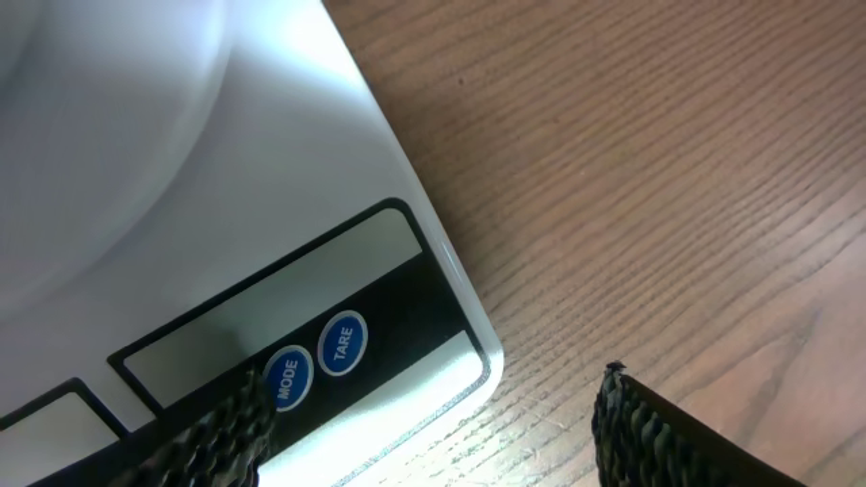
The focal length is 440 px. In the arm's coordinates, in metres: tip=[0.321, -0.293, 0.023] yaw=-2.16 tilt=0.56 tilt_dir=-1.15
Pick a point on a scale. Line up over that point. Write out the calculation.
Scale: pixel (226, 249)
Going straight down, the gripper lands at: (414, 380)
Error right in the image ≈ -0.042 m
Error up in the image ≈ 0.032 m
Image right, in the arm's axes = (cos(yaw), sin(yaw)) = (cos(-2.16), sin(-2.16)) = (-0.556, -0.831)
Image up, in the arm's axes = (-sin(yaw), cos(yaw)) = (0.831, -0.556)
Move = error right × image right + error up × image up = -0.042 × (-0.556, -0.831) + 0.032 × (0.831, -0.556) = (0.050, 0.017) m
New position = tip + move = (0.321, -0.293) + (0.050, 0.017) = (0.371, -0.276) m
Length of the move = √(0.050² + 0.017²) = 0.053 m
Lined up to begin with (within 0.02 m)? 0.053 ≥ 0.02, so no
